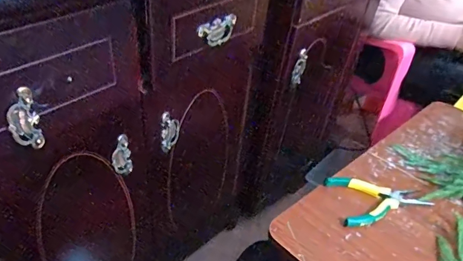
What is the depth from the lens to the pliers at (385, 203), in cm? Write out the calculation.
Edges: (324, 179), (433, 205)
Real size across the line of sight ≈ 17.6 cm
Size in pixels = sqrt((433 - 324)^2 + (205 - 179)^2) = 112 px
Focal length ≈ 360 px
Depth = focal length * real size / size in pixels = 360 * 17.6 / 112 = 56.6 cm
